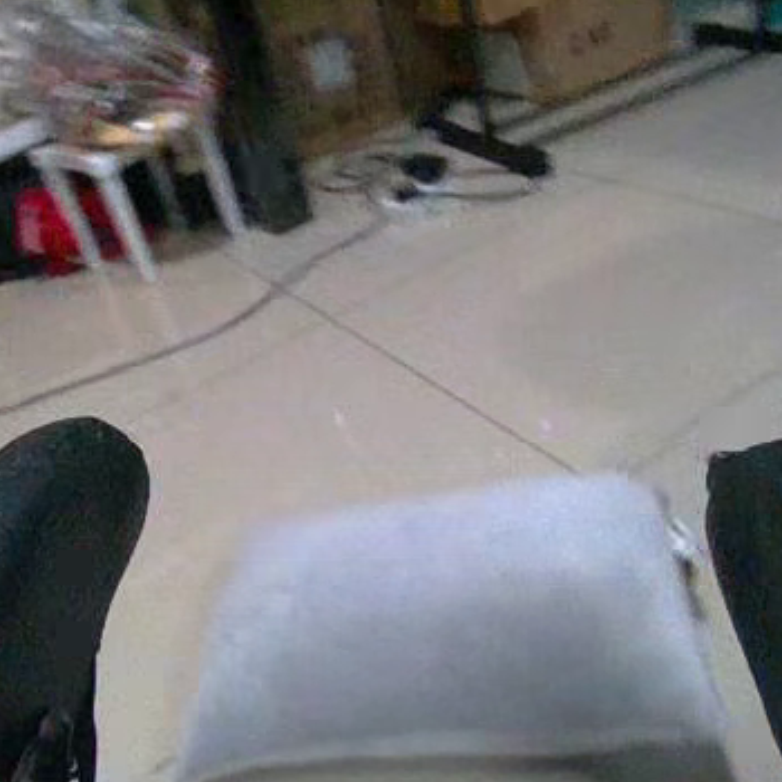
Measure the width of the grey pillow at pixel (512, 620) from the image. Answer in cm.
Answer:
20.7 cm
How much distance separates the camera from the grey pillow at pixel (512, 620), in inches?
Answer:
26.1 in
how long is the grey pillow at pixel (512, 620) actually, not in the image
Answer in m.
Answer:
0.380 m
